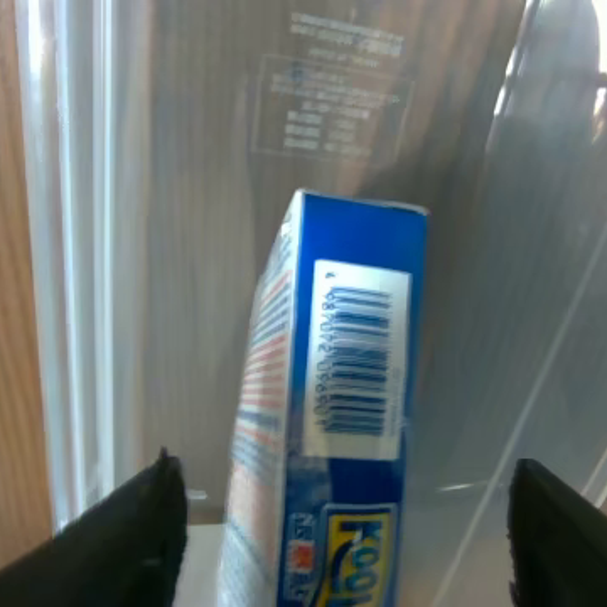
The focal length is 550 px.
Measured at the fingertips, my distance to the blue box located at <316, 478> is 0.3 inches.
